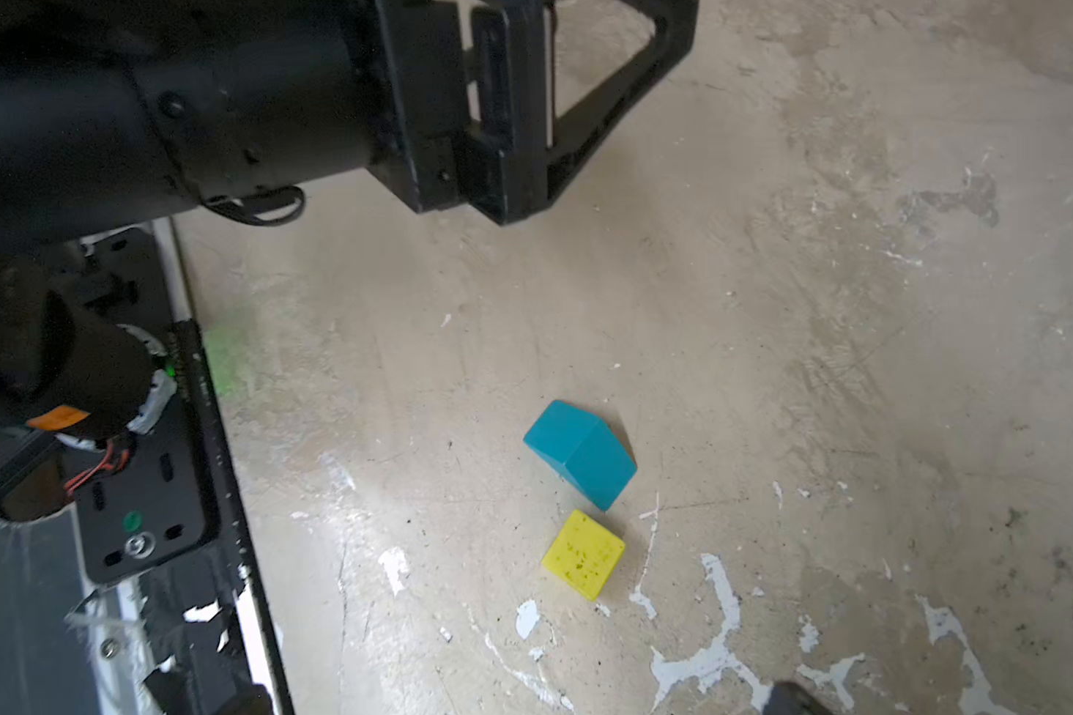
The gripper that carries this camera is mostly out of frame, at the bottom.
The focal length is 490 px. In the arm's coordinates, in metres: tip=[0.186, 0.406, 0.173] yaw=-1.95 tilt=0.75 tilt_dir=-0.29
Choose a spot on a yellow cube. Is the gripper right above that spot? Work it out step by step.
Yellow cube: at (583, 554)
Where the gripper would land: (538, 631)
Gap right in the picture ~ 0.022 m
Gap up in the picture ~ 0.034 m
Picture right, in the arm's axes = (cos(yaw), sin(yaw)) = (cos(-1.95), sin(-1.95)) = (-0.370, -0.929)
Picture up, in the arm's axes = (-sin(yaw), cos(yaw)) = (0.929, -0.370)
Move = gap right * picture right + gap up * picture up = 0.022 * (-0.370, -0.929) + 0.034 * (0.929, -0.370) = (0.023, -0.033) m
New position = tip + move = (0.186, 0.406) + (0.023, -0.033) = (0.209, 0.373) m
Length of the move = sqrt(0.023**2 + (-0.033)**2) = 0.040 m
Lined up (within 0.02 m)? 0.040 >= 0.02, so no
